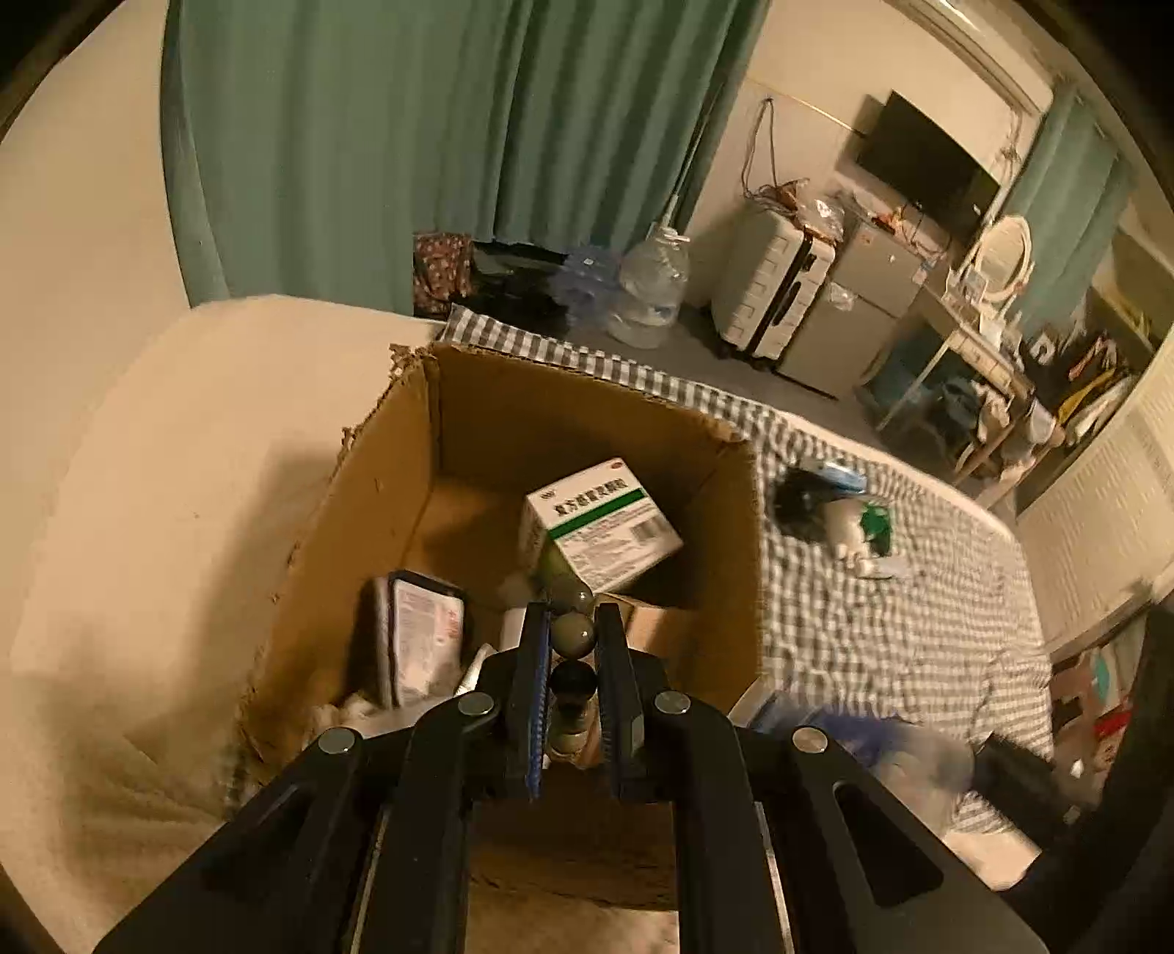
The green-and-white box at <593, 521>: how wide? 9.2 cm.
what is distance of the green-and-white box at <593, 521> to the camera 28.0 cm.
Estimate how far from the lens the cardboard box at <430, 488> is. 34.6 cm.
